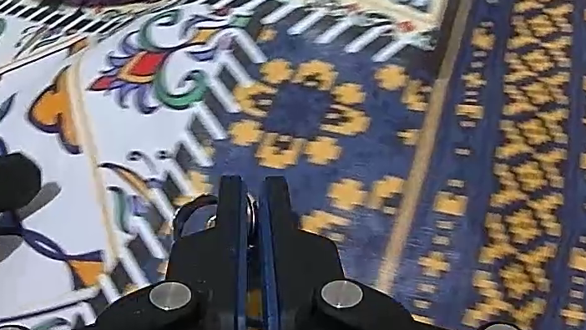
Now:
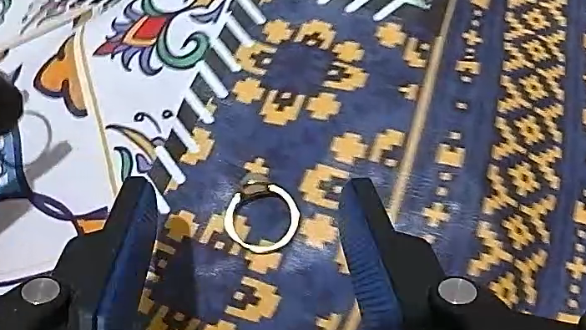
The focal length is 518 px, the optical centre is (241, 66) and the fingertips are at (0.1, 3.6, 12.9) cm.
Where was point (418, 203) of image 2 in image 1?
[416, 252]
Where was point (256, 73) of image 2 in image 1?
[255, 114]
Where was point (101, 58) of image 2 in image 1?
[96, 94]
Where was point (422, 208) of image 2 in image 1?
[419, 257]
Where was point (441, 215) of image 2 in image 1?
[440, 265]
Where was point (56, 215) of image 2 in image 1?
[49, 254]
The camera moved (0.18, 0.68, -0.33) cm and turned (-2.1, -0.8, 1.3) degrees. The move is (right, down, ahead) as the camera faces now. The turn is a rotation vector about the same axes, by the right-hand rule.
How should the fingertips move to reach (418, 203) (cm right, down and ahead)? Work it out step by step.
In image 1: (416, 252)
Lens distortion: too large to triangulate
Depth ≈ 12.8 cm
Right of the camera ≈ 4.7 cm
Down from the camera ≈ 3.6 cm
From the fingertips = (right, down, depth) - fingertips = (4.7, 3.6, 12.8) - (0.1, 3.6, 12.9) = (4.6, 0.0, -0.1) cm
Between the fingers? maybe
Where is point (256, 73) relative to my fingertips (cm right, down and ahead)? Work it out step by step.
In image 1: (255, 114)
Lens distortion: small
Corrected for the turn = (255, 114) rotated by (2.1, 0.8, -1.3) degrees = (263, 95)
Parallax in y = 95 - 73 = 22 px
Pixels from centre = 95 - 66 = 29 px
Depth = (focal length * move down - pixels from centre * move ahead) / parallax = (518 * 0.68 - 29 * (-0.33)) / 22 = (352.24 - (-9.57)) / 22 = 361.81 / 22 = 16.4 cm
Right of the camera = (x - centre x) * depth / focal length = (256 - 241) * 16.4 / 518 = 0.5 cm
Down from the camera = (y - centre y) * depth / focal length = (73 - 66) * 16.4 / 518 = 0.2 cm
From the fingertips = (right, down, depth) - fingertips = (0.5, 0.2, 16.4) - (0.1, 3.6, 12.9) = (0.4, -3.4, 3.5) cm
Between the fingers? no
